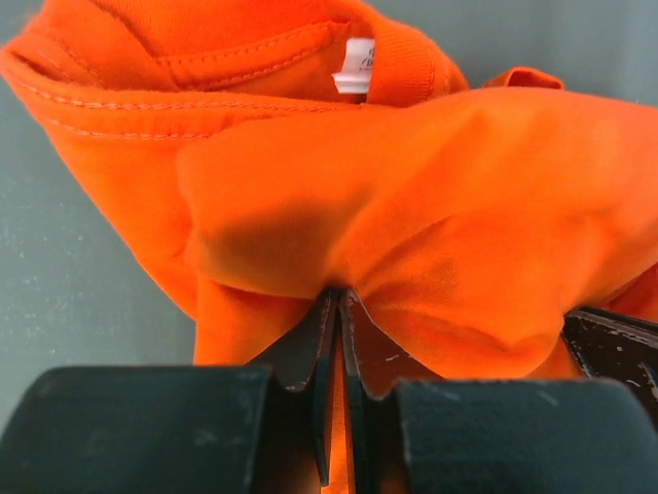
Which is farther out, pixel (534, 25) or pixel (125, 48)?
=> pixel (534, 25)
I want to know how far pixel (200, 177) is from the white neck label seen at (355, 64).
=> 5.8 centimetres
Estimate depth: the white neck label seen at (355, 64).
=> 12.2 centimetres
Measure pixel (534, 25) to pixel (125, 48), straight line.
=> 14.1 centimetres
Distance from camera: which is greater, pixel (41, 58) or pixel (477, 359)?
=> pixel (477, 359)
